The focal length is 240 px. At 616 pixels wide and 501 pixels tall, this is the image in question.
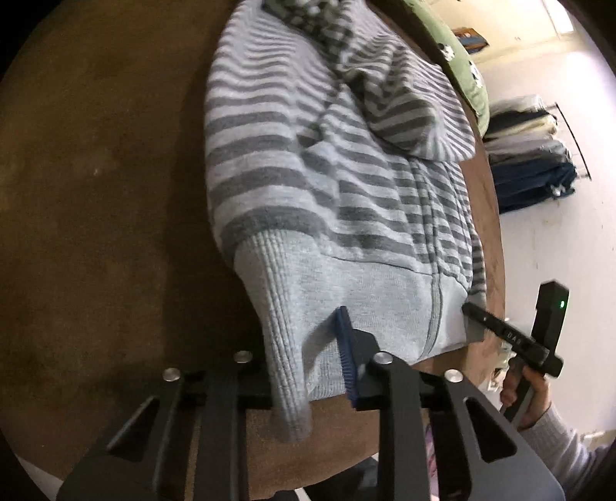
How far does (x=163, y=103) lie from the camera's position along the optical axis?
9.1 centimetres

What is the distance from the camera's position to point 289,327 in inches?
3.01

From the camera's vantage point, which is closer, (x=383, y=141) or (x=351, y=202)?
(x=351, y=202)

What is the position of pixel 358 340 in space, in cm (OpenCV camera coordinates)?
(2.0, 3.4, 8.8)

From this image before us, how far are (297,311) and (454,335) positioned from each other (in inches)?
8.68

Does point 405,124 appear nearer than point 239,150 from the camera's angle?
No

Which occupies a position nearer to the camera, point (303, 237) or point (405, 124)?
point (303, 237)

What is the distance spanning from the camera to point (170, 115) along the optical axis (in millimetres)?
94

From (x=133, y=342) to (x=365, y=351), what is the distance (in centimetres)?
9.8

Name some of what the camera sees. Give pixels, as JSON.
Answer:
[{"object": "brown desk", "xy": [96, 174]}, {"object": "grey striped zip hoodie", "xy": [308, 162]}]

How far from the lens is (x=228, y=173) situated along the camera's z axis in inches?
3.34

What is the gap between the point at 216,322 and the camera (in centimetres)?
10.2

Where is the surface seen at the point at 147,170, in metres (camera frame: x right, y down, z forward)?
(-0.076, -0.040, 0.087)

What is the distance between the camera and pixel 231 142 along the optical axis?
8.7cm

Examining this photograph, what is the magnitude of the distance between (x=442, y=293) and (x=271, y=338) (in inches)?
6.95

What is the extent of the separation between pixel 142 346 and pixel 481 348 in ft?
1.671

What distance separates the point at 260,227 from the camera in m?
0.081

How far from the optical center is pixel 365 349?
84 mm
